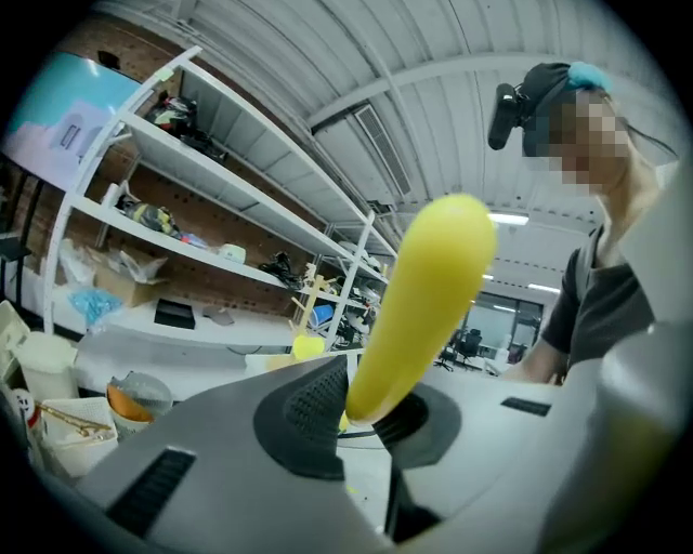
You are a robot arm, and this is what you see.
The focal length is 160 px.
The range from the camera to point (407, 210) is 264 cm.
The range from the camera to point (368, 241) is 228 cm.
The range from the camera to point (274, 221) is 123 cm.
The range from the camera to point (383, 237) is 337 cm.
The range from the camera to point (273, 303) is 173 cm.
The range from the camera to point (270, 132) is 80 cm.
